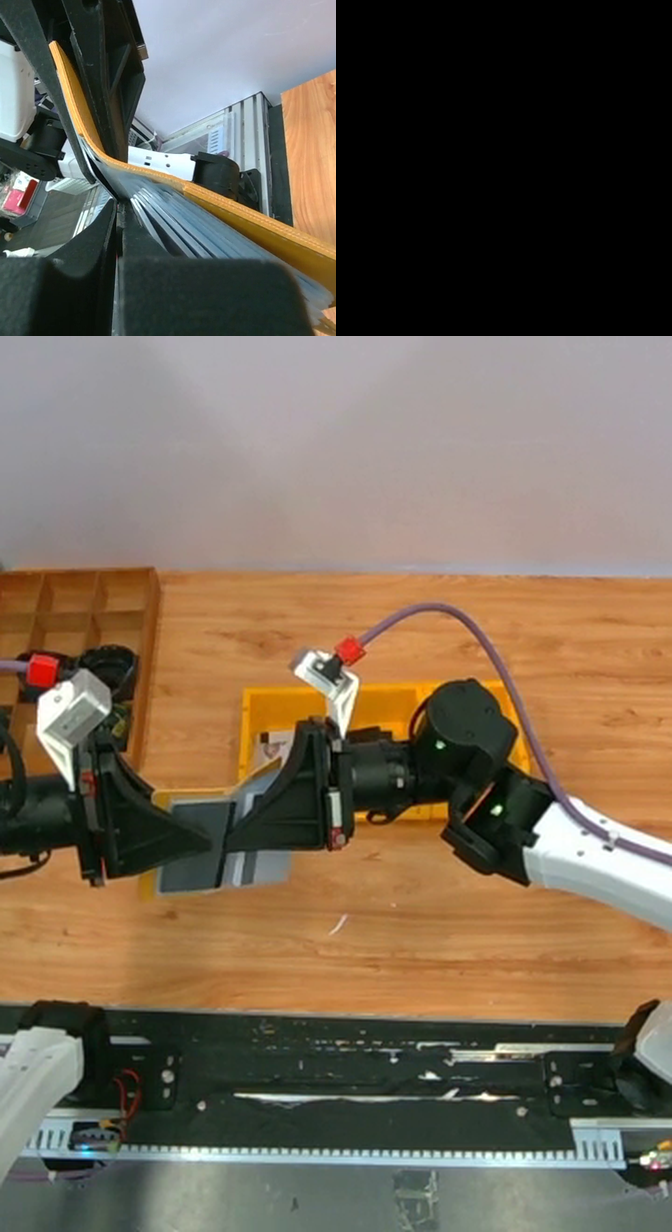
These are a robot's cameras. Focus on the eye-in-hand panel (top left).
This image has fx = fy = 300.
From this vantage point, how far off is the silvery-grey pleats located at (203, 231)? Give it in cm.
10.0 centimeters
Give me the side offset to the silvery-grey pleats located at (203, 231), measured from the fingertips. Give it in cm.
Right: 3.0 centimeters
